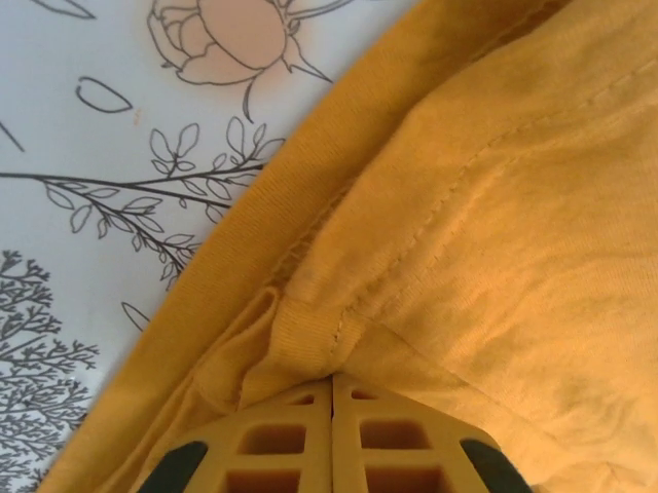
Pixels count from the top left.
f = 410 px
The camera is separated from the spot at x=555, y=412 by 10.9 cm.
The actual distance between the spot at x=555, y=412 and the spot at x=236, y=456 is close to 9.2 cm.
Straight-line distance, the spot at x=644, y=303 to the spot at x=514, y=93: 6.7 cm.
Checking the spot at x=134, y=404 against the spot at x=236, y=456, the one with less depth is the spot at x=236, y=456.
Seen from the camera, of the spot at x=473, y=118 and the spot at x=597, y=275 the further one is the spot at x=597, y=275.
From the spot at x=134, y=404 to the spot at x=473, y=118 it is 8.5 cm.
